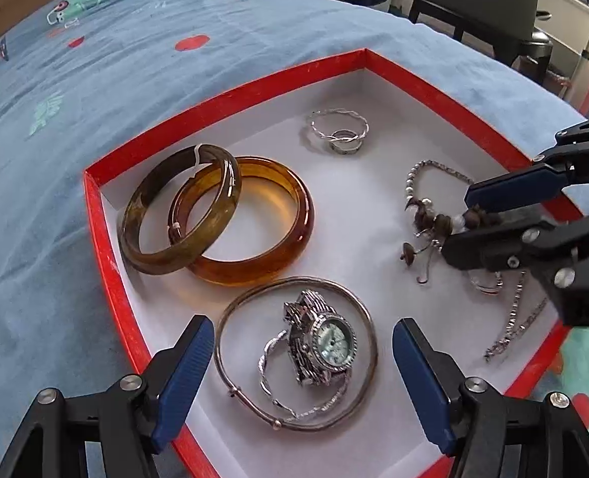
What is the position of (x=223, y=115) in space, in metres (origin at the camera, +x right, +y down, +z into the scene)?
(-0.043, -0.075, 0.174)

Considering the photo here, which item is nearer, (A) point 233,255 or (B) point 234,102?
(A) point 233,255

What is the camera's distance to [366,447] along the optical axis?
102 mm

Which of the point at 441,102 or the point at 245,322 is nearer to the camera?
the point at 245,322

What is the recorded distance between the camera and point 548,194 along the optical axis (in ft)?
0.37

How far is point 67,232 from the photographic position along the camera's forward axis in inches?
6.15

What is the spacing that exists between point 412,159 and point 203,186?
12.7cm

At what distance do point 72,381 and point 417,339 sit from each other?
152 mm

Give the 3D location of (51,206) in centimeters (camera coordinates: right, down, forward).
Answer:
(-17.2, -2.3, 17.0)

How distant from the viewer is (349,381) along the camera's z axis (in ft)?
0.38

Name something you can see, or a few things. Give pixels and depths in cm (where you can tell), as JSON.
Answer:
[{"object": "thin silver bangle", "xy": [297, 351]}, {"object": "silver wristwatch", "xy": [329, 341], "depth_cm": 11.7}]

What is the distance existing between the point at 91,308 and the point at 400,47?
0.34 metres

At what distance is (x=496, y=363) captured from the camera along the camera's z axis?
0.372ft

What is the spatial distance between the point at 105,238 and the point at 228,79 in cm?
17.6

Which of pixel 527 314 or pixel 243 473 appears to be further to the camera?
pixel 527 314

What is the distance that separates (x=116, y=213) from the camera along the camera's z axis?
0.532ft

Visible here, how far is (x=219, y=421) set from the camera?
0.11 meters

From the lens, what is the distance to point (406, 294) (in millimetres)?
137
